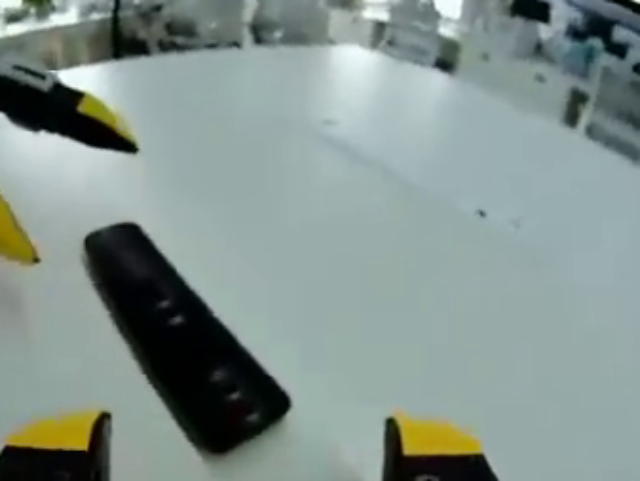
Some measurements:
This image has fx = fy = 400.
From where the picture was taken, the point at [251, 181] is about 314 millimetres away.
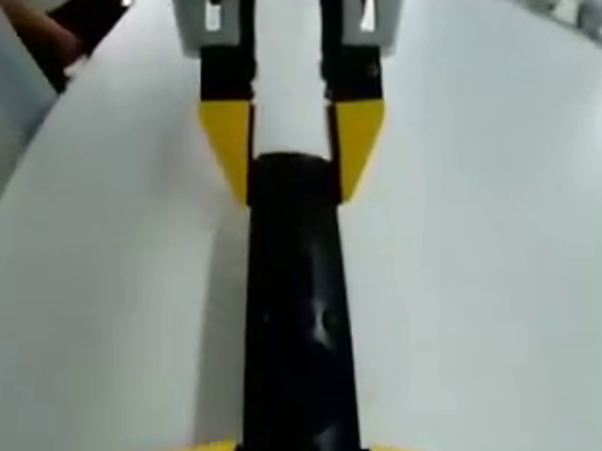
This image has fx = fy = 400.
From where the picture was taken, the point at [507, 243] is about 236 millimetres away.
